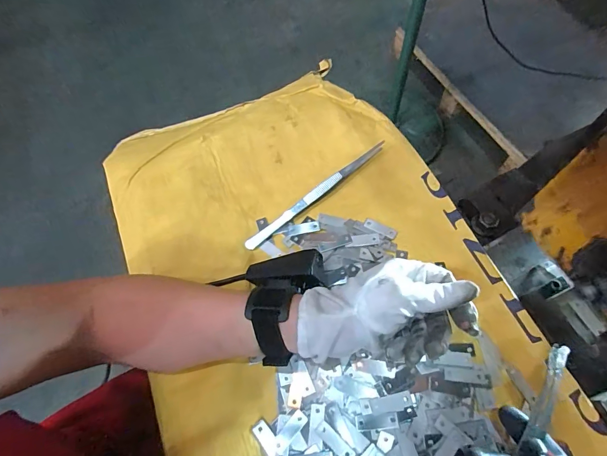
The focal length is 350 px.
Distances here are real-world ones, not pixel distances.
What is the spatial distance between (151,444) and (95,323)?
20.0 cm

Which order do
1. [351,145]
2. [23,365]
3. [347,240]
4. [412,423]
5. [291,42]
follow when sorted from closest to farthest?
[23,365]
[412,423]
[347,240]
[351,145]
[291,42]

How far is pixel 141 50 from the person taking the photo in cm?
176.7

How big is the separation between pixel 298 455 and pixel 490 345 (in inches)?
7.75

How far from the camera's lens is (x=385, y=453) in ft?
0.923

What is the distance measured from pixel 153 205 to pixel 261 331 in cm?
21.3

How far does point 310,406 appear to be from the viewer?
30.1 centimetres

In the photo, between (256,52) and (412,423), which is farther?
(256,52)

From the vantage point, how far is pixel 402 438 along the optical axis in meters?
0.285

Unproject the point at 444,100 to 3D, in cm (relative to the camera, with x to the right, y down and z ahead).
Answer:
(50.5, -45.3, 124.9)

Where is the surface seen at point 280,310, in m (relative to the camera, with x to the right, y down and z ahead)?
(-0.018, 0.063, 0.269)

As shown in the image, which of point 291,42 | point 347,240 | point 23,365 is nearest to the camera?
point 23,365

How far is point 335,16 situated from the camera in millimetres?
1544

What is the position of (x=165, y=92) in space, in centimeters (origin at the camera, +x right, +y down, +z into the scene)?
(-70.0, -68.6, 177.9)

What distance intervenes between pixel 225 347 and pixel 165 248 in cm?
14.6

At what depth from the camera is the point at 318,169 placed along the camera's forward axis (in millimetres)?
415

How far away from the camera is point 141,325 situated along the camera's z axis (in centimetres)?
28.5

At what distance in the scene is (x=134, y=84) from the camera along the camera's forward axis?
5.862 feet

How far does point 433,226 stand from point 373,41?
1348 mm

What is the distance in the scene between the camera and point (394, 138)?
16.04 inches

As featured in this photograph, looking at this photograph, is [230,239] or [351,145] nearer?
[230,239]

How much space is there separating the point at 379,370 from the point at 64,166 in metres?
1.603
